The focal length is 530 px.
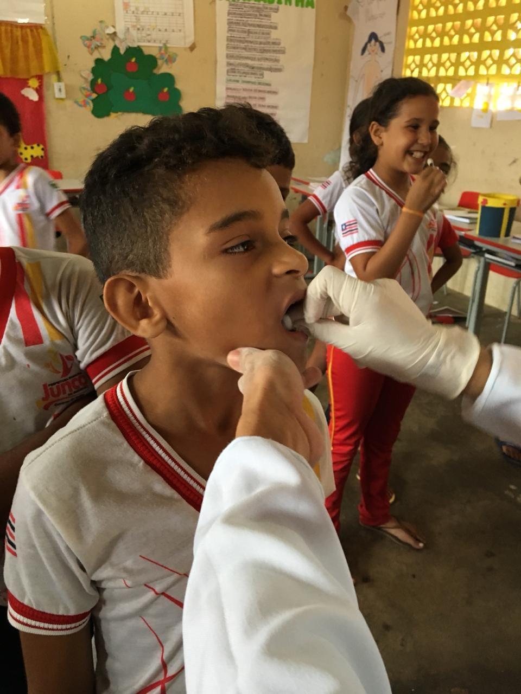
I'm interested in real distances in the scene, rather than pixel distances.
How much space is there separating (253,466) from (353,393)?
1.25m

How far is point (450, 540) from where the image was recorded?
2070 millimetres

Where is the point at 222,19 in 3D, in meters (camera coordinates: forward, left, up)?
(4.64, 0.33, 2.84)

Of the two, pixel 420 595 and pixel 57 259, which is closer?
pixel 57 259

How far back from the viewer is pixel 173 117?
0.82 metres

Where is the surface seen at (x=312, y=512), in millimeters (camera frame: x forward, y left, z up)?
(493, -48, -153)

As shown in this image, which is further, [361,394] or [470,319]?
[470,319]

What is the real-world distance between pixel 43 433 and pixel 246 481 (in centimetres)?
63

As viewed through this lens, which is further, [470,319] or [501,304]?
[501,304]

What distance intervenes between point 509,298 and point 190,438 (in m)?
3.57

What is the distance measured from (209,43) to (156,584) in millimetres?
4944

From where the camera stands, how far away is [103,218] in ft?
2.75

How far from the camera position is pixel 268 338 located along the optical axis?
2.52 feet

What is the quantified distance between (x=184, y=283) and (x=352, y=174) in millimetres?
1566

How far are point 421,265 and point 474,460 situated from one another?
4.25 feet

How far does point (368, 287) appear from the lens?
820 mm

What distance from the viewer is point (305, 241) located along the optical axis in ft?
8.41

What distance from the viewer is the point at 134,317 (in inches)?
32.4

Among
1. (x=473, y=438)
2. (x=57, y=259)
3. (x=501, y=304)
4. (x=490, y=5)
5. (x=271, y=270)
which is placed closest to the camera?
(x=271, y=270)

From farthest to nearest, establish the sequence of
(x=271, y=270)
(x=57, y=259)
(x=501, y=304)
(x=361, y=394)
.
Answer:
(x=501, y=304) > (x=361, y=394) > (x=57, y=259) > (x=271, y=270)

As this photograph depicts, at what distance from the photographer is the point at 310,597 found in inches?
16.8

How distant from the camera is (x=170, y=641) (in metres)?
0.80

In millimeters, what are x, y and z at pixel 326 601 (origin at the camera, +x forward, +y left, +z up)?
(430, -53, -205)
